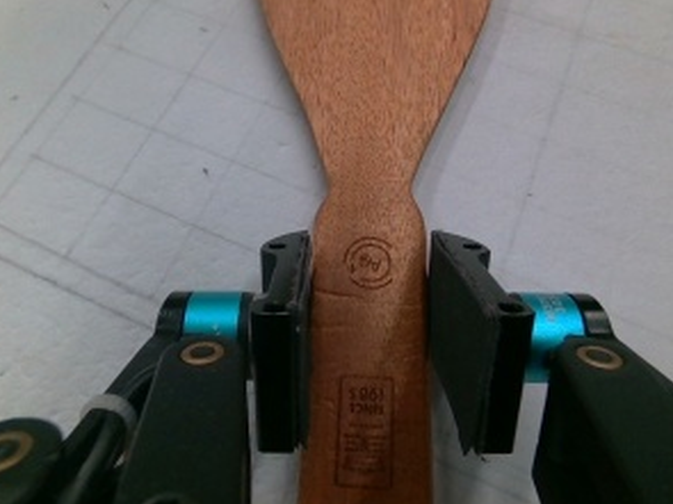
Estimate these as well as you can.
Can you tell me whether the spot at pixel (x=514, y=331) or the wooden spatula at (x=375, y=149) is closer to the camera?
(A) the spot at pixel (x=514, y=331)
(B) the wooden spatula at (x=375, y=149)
A
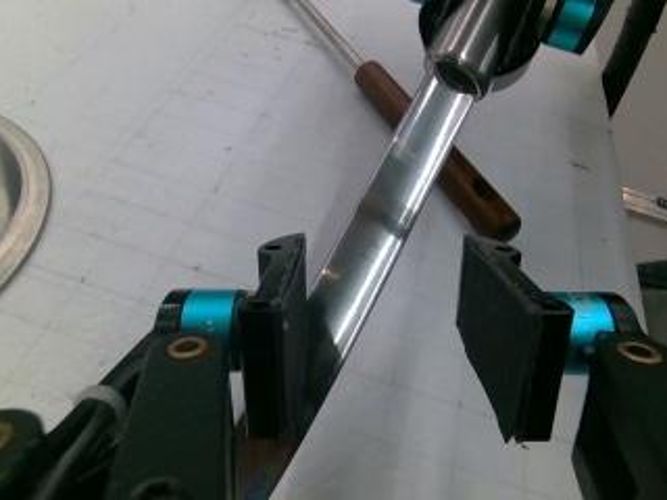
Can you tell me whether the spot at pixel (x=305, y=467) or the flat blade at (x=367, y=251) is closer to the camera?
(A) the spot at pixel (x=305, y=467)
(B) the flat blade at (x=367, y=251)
B
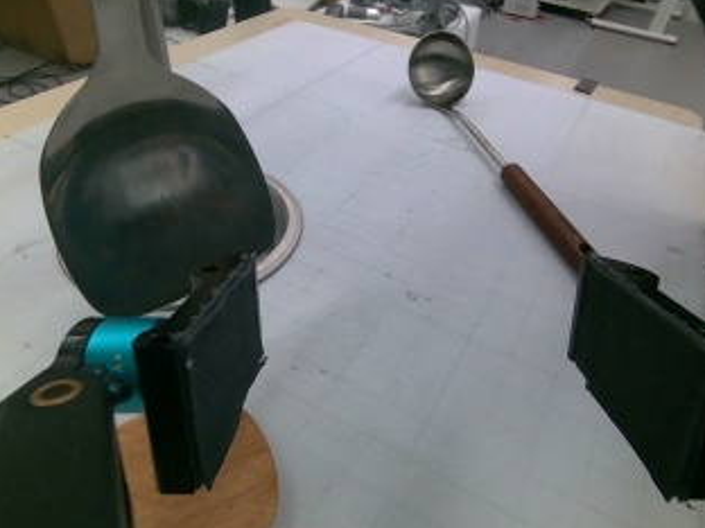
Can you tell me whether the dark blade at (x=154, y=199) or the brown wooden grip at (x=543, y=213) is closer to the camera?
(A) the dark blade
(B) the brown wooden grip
A
